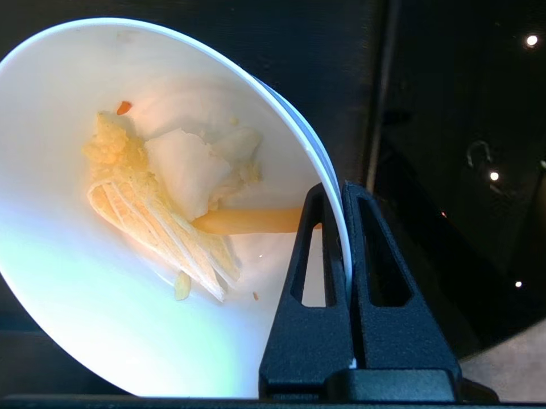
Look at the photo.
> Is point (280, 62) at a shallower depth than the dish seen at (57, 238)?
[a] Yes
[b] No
b
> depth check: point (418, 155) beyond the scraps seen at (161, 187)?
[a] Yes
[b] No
a
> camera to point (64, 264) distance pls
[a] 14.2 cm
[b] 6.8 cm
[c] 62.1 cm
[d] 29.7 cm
a
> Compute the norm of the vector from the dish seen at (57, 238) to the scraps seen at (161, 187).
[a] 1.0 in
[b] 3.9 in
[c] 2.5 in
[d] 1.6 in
d
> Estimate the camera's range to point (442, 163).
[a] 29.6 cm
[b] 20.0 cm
b
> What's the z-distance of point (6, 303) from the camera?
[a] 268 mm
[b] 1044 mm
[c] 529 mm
a
